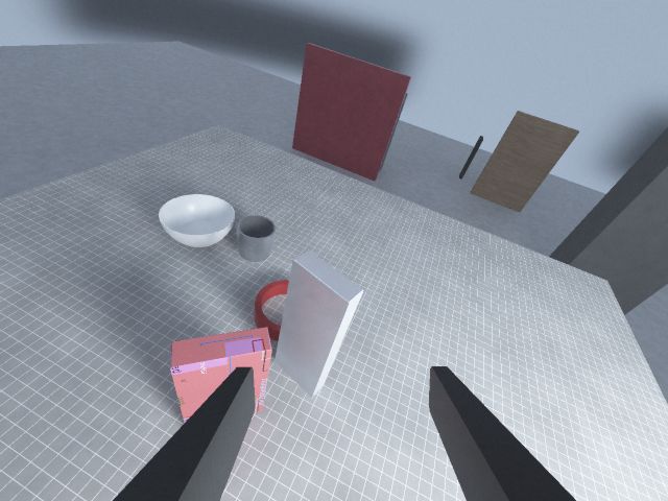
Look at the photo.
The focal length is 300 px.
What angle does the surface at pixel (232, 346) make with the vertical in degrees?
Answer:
90°
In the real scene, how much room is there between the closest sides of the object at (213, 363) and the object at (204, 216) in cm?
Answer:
23.5 cm
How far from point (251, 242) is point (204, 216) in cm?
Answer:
14.3 cm
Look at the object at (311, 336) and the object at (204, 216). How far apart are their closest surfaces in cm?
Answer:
21.1 cm
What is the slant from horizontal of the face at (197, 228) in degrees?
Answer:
0°
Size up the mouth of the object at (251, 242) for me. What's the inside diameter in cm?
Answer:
5.6 cm
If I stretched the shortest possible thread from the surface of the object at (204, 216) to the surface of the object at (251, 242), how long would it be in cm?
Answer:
1.2 cm
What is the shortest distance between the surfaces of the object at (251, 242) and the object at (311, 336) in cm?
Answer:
16.7 cm
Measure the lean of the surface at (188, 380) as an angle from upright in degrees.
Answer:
0°
